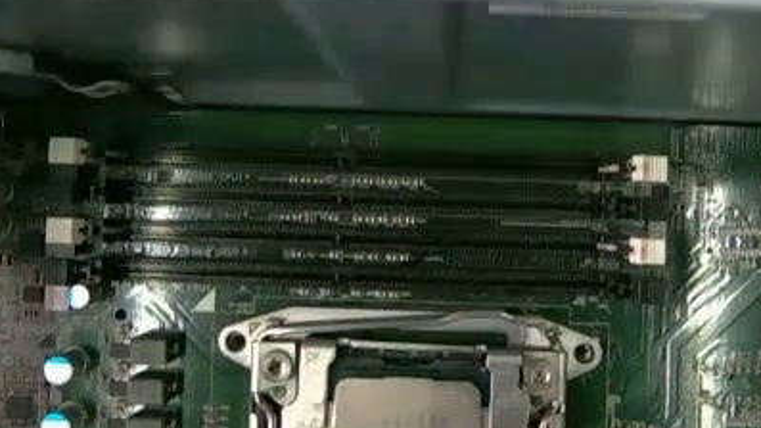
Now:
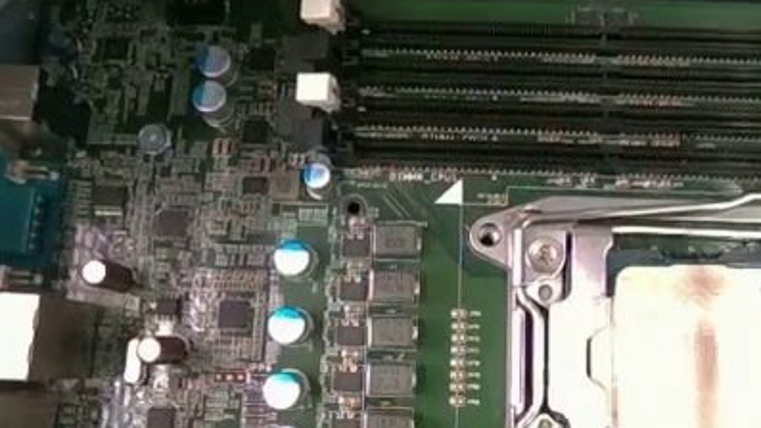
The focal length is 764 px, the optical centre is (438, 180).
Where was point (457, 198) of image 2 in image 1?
[210, 306]
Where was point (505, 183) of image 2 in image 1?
[252, 292]
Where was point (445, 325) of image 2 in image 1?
[199, 417]
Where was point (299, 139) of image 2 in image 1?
[50, 275]
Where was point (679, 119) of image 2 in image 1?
[409, 237]
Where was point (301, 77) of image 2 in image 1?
[50, 221]
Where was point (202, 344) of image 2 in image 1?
out of view
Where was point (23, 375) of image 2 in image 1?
out of view
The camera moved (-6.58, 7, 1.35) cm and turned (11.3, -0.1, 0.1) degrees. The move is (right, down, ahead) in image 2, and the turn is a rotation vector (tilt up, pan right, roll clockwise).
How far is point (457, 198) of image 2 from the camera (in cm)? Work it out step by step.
Match in image 1: (210, 306)
Lens distortion: small
Corrected for the turn = (210, 306) rotated by (-11.3, 0.1, -0.1) degrees = (199, 468)
Parallax in y = 468 - 198 = 270 px
Pixels from centre = 468 - 180 = 288 px
Depth = (focal length * move down - pixels from centre * move ahead) / parallax = (764 * 7 - 288 * 1.35) / 270 = (5348 - 388.8) / 270 = 4959.2 / 270 = 18.4 cm
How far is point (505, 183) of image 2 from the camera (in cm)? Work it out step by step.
Match in image 1: (252, 292)
Lens distortion: small
Corrected for the turn = (252, 292) rotated by (-11.3, 0.1, -0.1) degrees = (244, 453)
Parallax in y = 453 - 183 = 270 px
Pixels from centre = 453 - 180 = 273 px
Depth = (focal length * move down - pixels from centre * move ahead) / parallax = (764 * 7 - 273 * 1.35) / 270 = (5348 - 368.55) / 270 = 4979.45 / 270 = 18.4 cm
